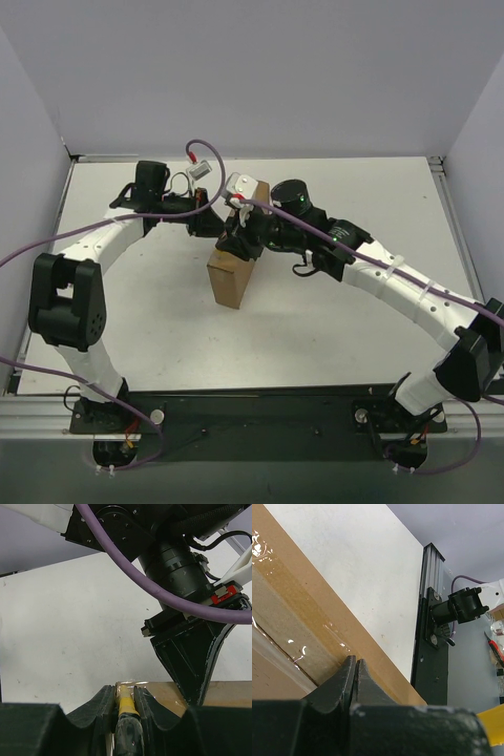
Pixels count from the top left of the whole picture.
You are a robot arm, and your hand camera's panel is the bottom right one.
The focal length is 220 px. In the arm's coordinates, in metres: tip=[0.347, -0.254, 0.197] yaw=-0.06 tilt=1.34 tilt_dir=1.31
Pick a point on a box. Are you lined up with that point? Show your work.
Box: pixel (270, 597)
Where the gripper would land if it went straight down: (269, 690)
Error right in the picture ≈ -0.061 m
Error up in the picture ≈ 0.031 m
Picture right, in the arm's axes = (cos(yaw), sin(yaw)) = (cos(-0.06), sin(-0.06)) = (0.998, -0.060)
Picture up, in the arm's axes = (-sin(yaw), cos(yaw)) = (0.060, 0.998)
Move = error right × picture right + error up × picture up = -0.061 × (0.998, -0.060) + 0.031 × (0.060, 0.998) = (-0.059, 0.035) m
New position = tip + move = (0.347, -0.254) + (-0.059, 0.035) = (0.288, -0.219) m
Distance to move = √((-0.059)² + 0.035²) = 0.069 m
Lined up (within 0.02 m)? 0.069 ≥ 0.02, so no
